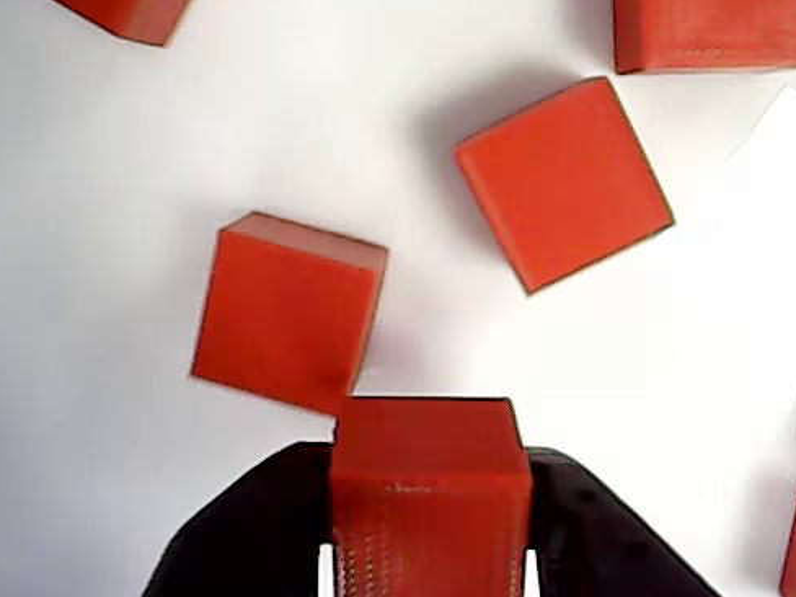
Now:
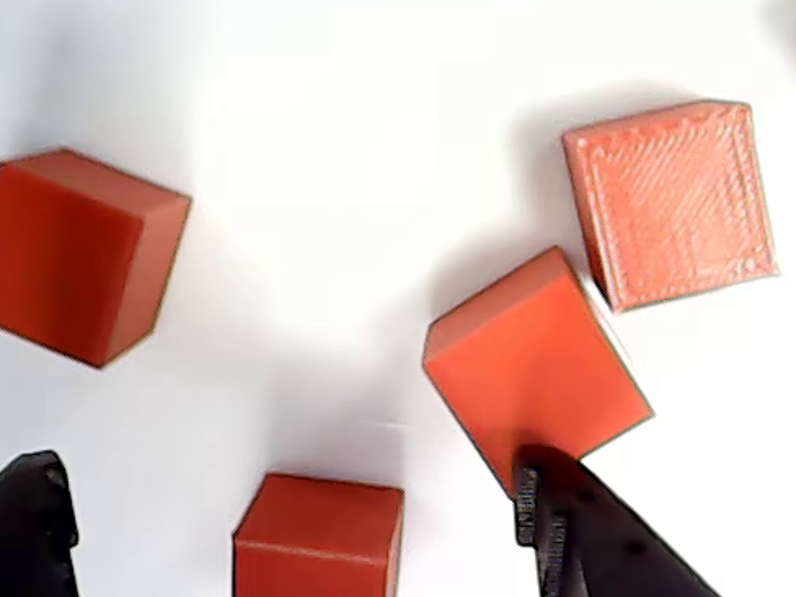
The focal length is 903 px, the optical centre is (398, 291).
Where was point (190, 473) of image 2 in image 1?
[194, 215]
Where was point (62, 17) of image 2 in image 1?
out of view
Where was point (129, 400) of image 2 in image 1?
[154, 131]
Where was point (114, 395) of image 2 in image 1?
[141, 124]
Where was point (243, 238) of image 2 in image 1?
out of view
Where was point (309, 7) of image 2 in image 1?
out of view
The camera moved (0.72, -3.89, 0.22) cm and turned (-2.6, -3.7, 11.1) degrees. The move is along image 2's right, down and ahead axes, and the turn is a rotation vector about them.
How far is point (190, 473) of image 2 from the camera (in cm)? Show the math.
In image 1: (194, 215)
Lens distortion: too large to triangulate
Depth ≈ 12.8 cm
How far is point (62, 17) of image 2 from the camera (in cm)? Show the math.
In image 1: out of view, so can't triangulate
Depth ≈ 11.7 cm
